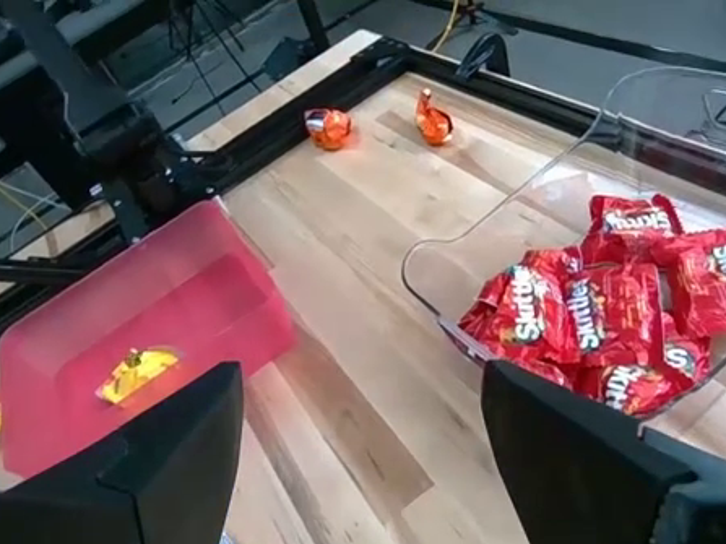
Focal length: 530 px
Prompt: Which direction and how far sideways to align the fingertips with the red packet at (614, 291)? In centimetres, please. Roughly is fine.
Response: Measured sideways from the fingers, the position of the red packet at (614, 291) is 18 cm right.

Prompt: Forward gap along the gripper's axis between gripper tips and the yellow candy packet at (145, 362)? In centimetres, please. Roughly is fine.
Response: Depth-wise, along the approach, the yellow candy packet at (145, 362) lies in front of the fingers by 33 cm.

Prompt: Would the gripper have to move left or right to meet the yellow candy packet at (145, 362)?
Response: To reach the yellow candy packet at (145, 362), the hand has to go left.

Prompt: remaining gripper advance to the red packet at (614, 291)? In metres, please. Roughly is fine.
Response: Depth-wise, along the approach, the red packet at (614, 291) lies in front of the fingers by 0.23 m.

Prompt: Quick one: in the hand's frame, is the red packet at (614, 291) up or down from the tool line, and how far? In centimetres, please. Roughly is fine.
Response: The gripper's vertical error to the red packet at (614, 291), expressed in its own frame, is 6 cm down.

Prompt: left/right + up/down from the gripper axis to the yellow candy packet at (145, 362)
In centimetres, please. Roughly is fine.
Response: The sideways and vertical offset from the gripper's axis to the yellow candy packet at (145, 362) is 17 cm left and 17 cm down.

